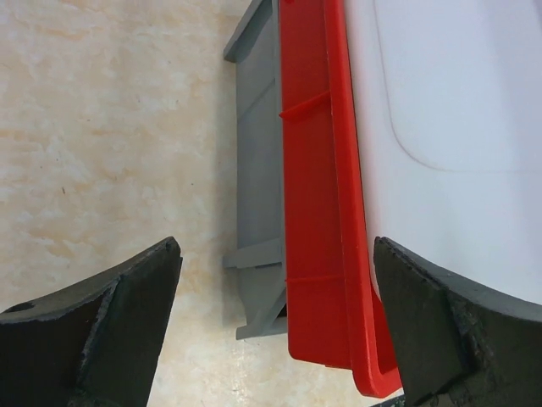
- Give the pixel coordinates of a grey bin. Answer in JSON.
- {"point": [258, 170]}
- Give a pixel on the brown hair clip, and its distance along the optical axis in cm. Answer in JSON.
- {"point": null, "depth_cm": null}
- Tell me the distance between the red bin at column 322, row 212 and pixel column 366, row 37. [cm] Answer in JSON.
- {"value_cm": 13.9}
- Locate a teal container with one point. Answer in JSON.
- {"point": null}
